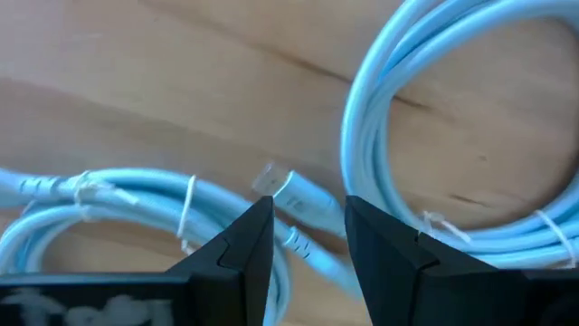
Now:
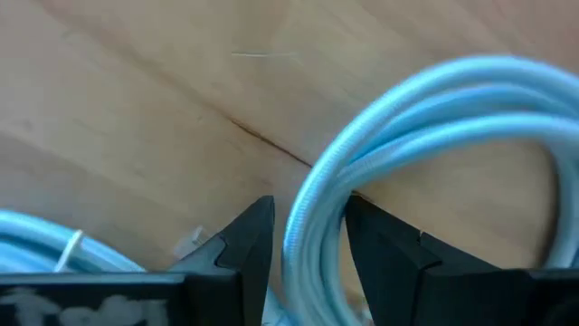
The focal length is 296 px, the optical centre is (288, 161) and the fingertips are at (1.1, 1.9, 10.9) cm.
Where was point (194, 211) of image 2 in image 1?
[272, 145]
